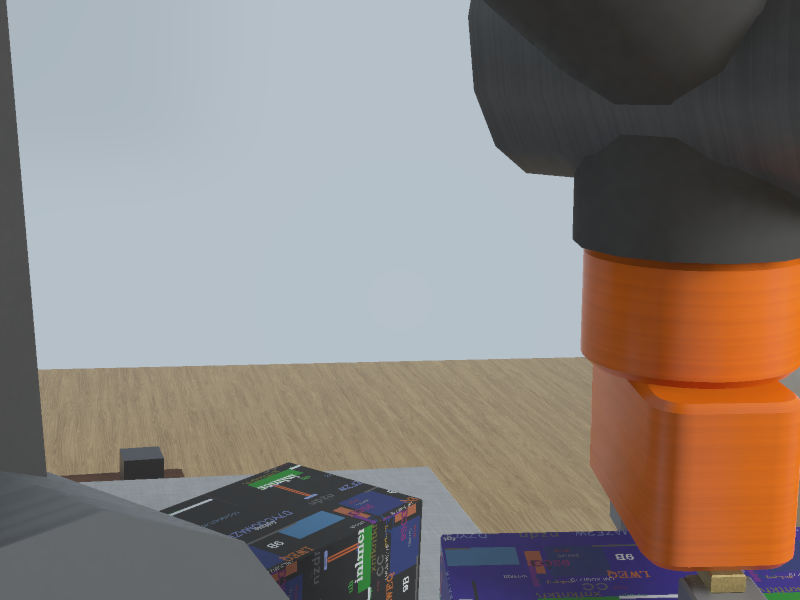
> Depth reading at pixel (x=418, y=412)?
about 439.5 centimeters
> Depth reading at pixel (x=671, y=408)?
about 35.6 centimeters
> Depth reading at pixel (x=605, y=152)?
about 36.9 centimeters
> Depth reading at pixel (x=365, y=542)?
about 60.1 centimeters
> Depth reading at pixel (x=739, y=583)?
about 36.4 centimeters
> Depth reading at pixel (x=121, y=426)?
about 409.1 centimeters
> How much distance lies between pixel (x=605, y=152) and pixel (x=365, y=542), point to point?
about 29.8 centimeters
